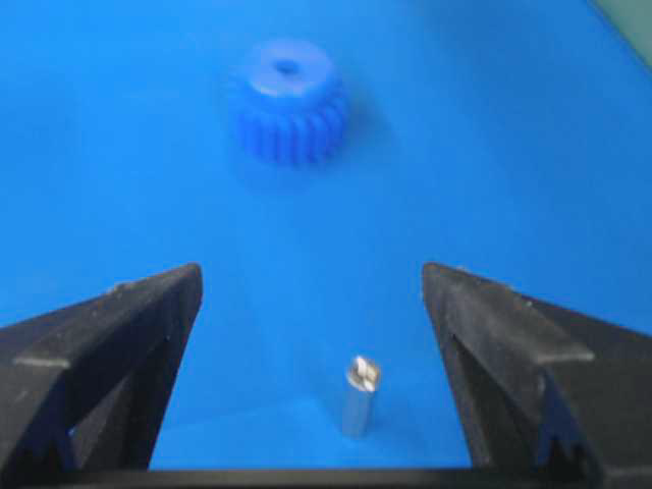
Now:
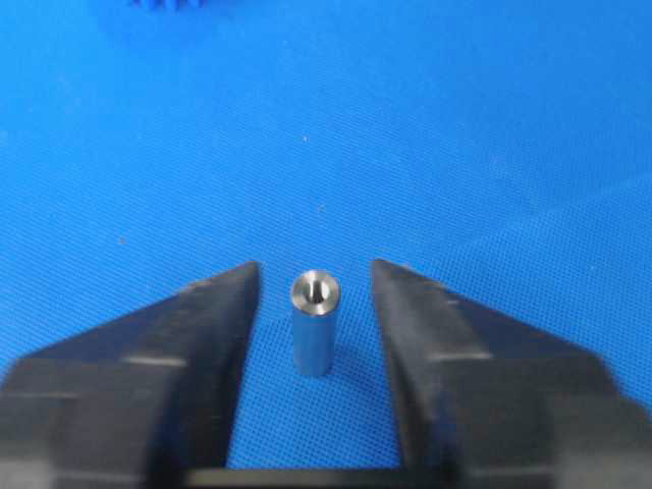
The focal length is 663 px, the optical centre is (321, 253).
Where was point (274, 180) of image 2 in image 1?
[351, 297]
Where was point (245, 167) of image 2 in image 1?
[330, 284]
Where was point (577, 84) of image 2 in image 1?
[588, 253]
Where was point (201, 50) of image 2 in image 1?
[308, 194]
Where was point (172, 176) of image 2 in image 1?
[277, 284]
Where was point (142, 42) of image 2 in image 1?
[266, 182]
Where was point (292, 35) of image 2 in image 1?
[377, 190]
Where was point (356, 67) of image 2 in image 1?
[421, 220]
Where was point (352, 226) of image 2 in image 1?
[404, 338]
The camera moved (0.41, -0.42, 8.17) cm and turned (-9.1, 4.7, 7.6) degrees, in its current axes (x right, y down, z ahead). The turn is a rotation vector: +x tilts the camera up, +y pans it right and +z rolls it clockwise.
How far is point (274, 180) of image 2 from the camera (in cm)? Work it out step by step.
Match in image 1: (351, 297)
Lens distortion: small
With the camera's turn undone = (351, 297) rotated by (9.1, -4.7, -7.6) degrees = (295, 191)
Parallax in x = 295 - 274 = 21 px
Pixels from centre = 295 - 321 = -26 px
Depth = (focal length · move right - pixels from centre · move ahead) / parallax = (663 · 0.41 - (-26) · 8.17) / 21 = (271.83 - (-212.42)) / 21 = 484.25 / 21 = 23.1 cm
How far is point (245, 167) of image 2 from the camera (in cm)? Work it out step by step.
Match in image 1: (330, 284)
Lens distortion: small
With the camera's turn undone = (330, 284) rotated by (9.1, -4.7, -7.6) degrees = (273, 181)
Parallax in x = 273 - 245 = 28 px
Pixels from centre = 273 - 321 = -48 px
Depth = (focal length · move right - pixels from centre · move ahead) / parallax = (663 · 0.41 - (-48) · 8.17) / 28 = (271.83 - (-392.16)) / 28 = 663.99 / 28 = 23.7 cm
